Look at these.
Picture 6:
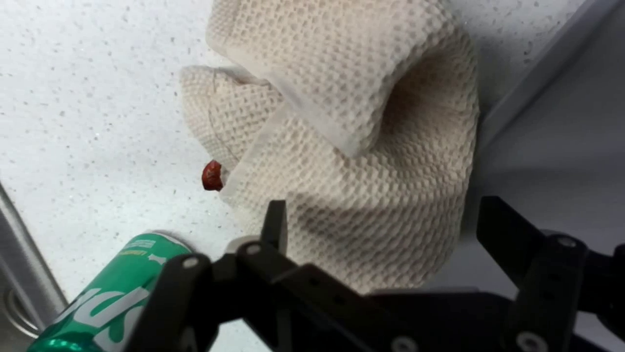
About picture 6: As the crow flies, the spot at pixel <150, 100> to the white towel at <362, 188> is 0.148m.
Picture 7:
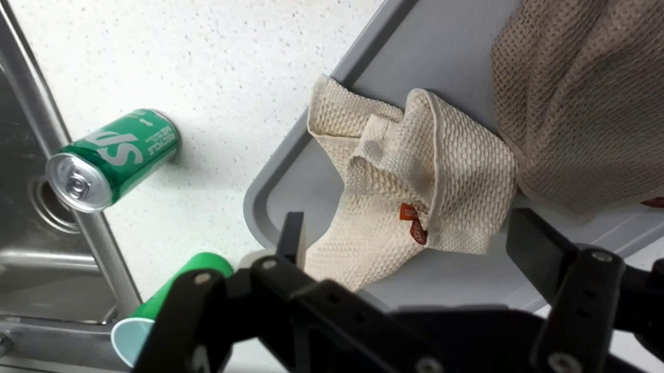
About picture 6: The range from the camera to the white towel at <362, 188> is 0.158m.
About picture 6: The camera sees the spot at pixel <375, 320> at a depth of 0.076m.
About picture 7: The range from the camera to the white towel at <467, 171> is 0.288m.
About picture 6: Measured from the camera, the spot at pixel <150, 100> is 0.221m away.
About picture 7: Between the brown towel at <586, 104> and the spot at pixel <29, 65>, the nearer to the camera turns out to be the brown towel at <586, 104>.
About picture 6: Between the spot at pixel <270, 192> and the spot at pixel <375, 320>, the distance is 0.111m.
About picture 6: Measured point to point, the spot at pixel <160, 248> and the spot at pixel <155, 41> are 0.133m apart.
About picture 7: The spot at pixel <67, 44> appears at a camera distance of 0.358m.
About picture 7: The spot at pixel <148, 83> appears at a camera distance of 0.361m.
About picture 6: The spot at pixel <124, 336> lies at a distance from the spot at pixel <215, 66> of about 0.155m.
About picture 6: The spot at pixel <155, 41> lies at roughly 0.205m from the camera.
